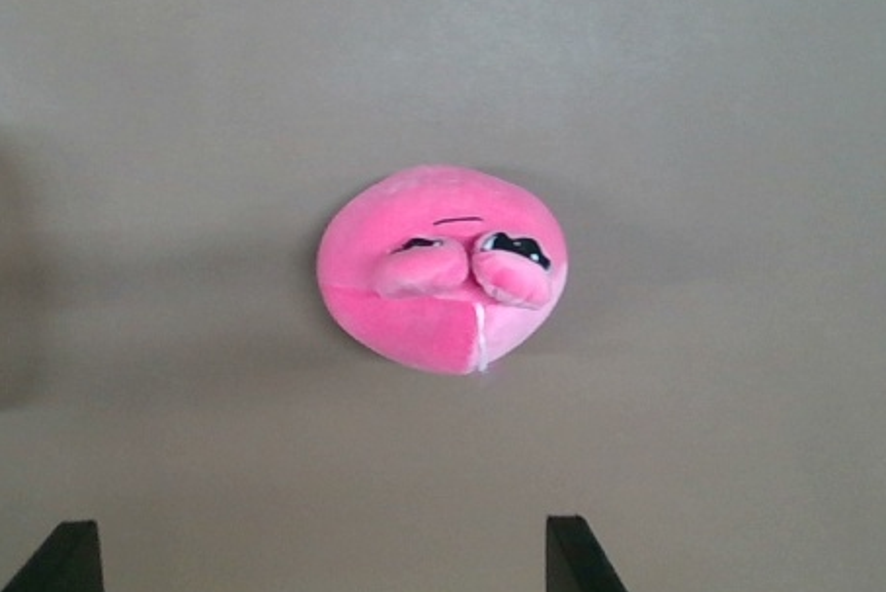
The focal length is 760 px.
Quick one: lateral offset from the jaws to the toy at (442, 264)? Use millimeters.
Right 54 mm
From the tips of the fingers, how far forward along the approach axis is the toy at (442, 264)? Use millimeters.
297 mm
Which way in the onboard image, up or down, gets the tool pointing at the toy at (442, 264)?
Up
